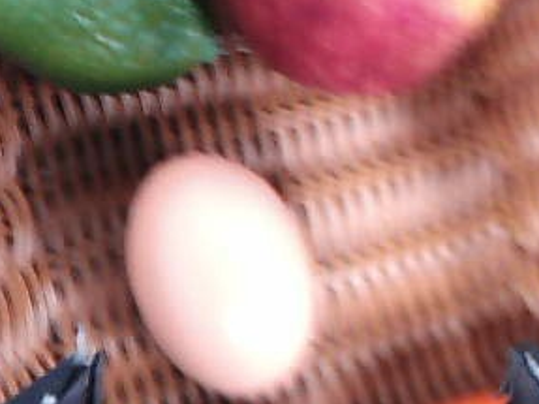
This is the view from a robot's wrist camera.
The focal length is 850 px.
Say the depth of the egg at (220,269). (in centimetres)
Somewhere near 19.5 cm.
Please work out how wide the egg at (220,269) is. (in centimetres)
Best guess: 4.4 cm.
